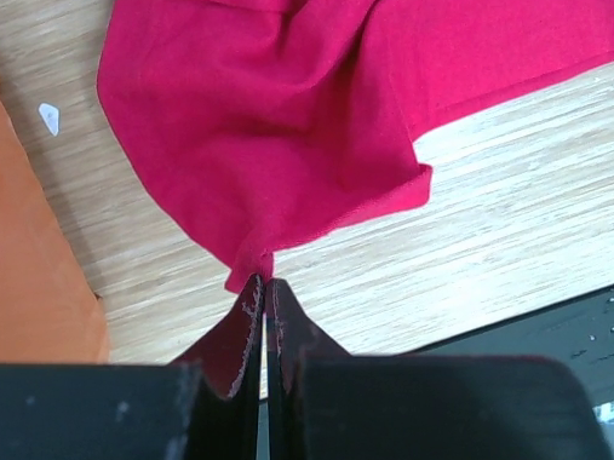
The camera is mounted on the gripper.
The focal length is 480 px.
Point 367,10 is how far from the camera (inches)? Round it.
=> 9
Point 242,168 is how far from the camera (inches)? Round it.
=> 9
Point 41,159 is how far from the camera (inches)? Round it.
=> 10
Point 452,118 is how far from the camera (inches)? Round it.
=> 11
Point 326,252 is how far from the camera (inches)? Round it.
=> 12
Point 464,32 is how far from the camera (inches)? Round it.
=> 10
